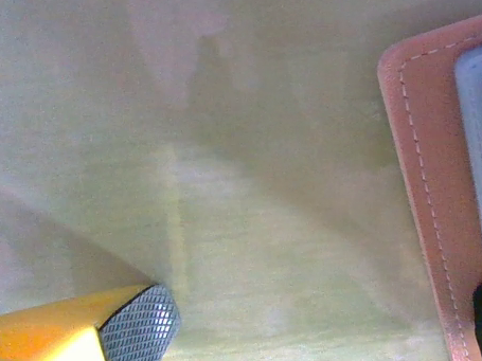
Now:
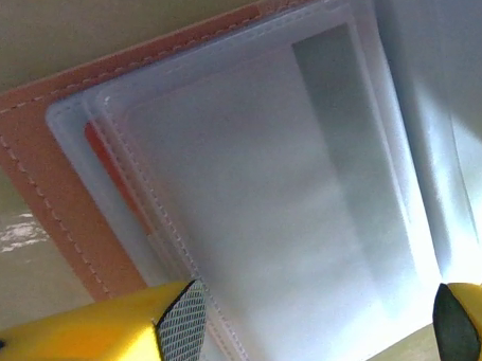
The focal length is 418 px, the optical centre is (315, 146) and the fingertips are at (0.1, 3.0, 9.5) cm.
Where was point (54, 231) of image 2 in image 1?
[417, 191]
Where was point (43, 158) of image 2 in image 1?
[436, 114]
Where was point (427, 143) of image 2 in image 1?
out of view
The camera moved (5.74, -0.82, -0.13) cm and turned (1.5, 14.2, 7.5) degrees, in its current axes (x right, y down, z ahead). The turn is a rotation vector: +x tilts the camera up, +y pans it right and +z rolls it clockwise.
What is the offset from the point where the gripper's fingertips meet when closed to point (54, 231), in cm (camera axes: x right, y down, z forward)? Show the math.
Same point in image 1: (417, 191)
Lens distortion: small
Without the rotation = (417, 191) rotated by (-1.5, -14.2, -7.5) degrees = (317, 194)
Parallax in x = 317 - 54 = 263 px
Pixels from centre = 317 - 315 = 2 px
Depth = (focal length * move right - pixels from centre * move ahead) / parallax = (418 * 5.74 - 2 * (-0.13)) / 263 = (2399.32 - (-0.26)) / 263 = 2399.58 / 263 = 9.1 cm
Right of the camera = (x - centre x) * depth / focal length = (54 - 315) * 9.1 / 418 = -5.7 cm
Down from the camera = (y - centre y) * depth / focal length = (231 - 146) * 9.1 / 418 = 1.9 cm
Offset = (right, down, depth) - fingertips = (-5.7, 1.9, 9.1) - (0.1, 3.0, 9.5) = (-5.8, -1.1, -0.4) cm
Between the fingers? no
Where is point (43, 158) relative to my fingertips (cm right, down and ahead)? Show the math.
Same point in image 1: (436, 114)
Lens distortion: small
Without the rotation = (436, 114) rotated by (-1.5, -14.2, -7.5) degrees = (325, 118)
Parallax in x = 325 - 43 = 282 px
Pixels from centre = 325 - 315 = 10 px
Depth = (focal length * move right - pixels from centre * move ahead) / parallax = (418 * 5.74 - 10 * (-0.13)) / 282 = (2399.32 - (-1.3)) / 282 = 2400.62 / 282 = 8.5 cm
Right of the camera = (x - centre x) * depth / focal length = (43 - 315) * 8.5 / 418 = -5.5 cm
Down from the camera = (y - centre y) * depth / focal length = (158 - 146) * 8.5 / 418 = 0.2 cm
Offset = (right, down, depth) - fingertips = (-5.5, 0.2, 8.5) - (0.1, 3.0, 9.5) = (-5.6, -2.8, -1.0) cm
Between the fingers? no
